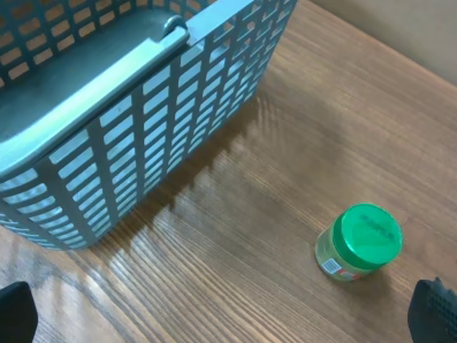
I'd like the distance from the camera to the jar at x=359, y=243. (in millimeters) 375 millimeters
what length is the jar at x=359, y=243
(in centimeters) 9.5 centimeters
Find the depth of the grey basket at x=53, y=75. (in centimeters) 50.8 centimeters
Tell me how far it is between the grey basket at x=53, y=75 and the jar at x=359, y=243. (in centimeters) 44.2 centimeters
